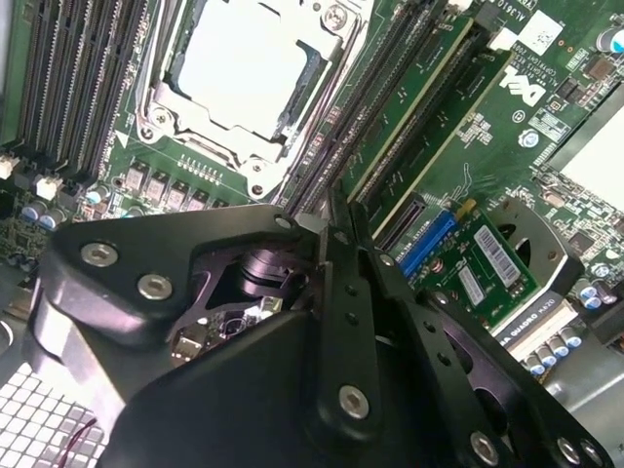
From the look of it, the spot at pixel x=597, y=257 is 8 inches from the camera.
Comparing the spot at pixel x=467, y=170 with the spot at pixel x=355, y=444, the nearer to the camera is the spot at pixel x=355, y=444.
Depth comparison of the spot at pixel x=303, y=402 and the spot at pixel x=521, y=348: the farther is the spot at pixel x=521, y=348.
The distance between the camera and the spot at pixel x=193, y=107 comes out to 6 inches.
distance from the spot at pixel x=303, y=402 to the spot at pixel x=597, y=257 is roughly 8 inches
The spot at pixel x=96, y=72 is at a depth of 6 inches.
